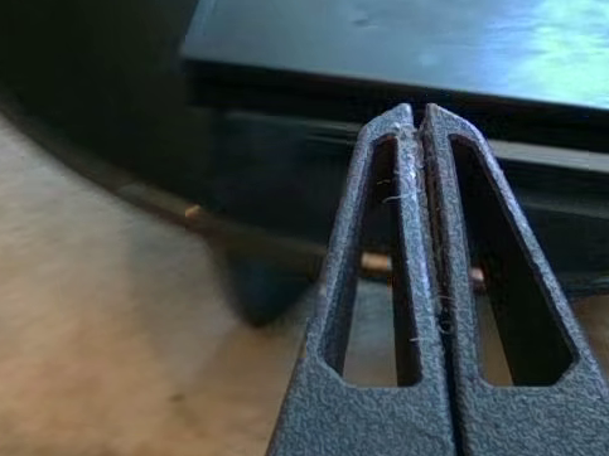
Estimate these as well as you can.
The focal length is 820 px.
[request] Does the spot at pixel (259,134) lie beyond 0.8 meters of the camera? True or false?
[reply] false
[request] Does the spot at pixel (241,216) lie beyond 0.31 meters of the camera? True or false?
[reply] true
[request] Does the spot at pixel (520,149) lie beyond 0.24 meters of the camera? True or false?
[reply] true
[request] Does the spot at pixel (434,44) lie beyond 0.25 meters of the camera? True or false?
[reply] true
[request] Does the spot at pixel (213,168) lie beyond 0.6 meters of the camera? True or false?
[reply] false
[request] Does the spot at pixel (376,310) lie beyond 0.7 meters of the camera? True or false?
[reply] true
